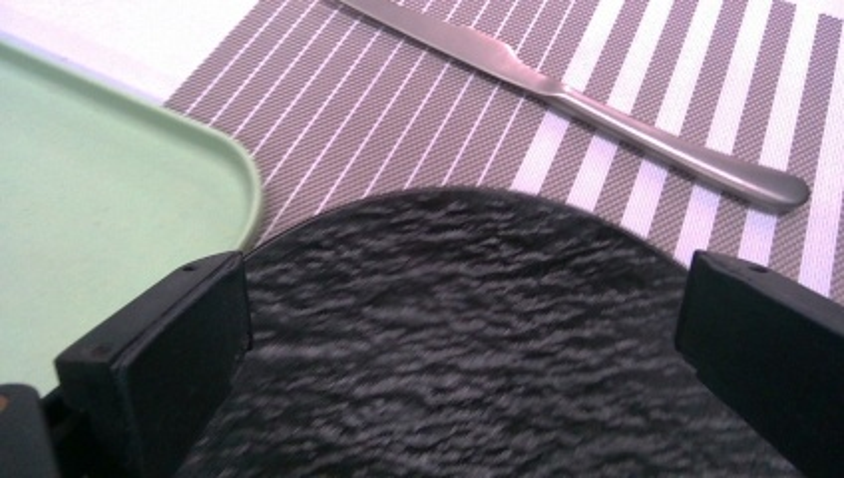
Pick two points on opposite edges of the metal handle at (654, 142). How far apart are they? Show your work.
Real size: about 11.2 cm
Endpoints: (541, 98), (802, 201)
Apparent size = sqrt((802 - 541)^2 + (201 - 98)^2) = 281 px
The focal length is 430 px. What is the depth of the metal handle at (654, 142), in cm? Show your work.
Depth = focal length * real size / apparent size = 430 * 11.2 / 281 = 17.1 cm
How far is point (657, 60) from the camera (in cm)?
20.5
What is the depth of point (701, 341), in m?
0.086
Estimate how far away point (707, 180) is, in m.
0.178
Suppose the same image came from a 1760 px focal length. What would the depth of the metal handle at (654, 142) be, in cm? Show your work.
Depth = focal length * real size / apparent size = 1760 * 11.2 / 281 = 70.1 cm
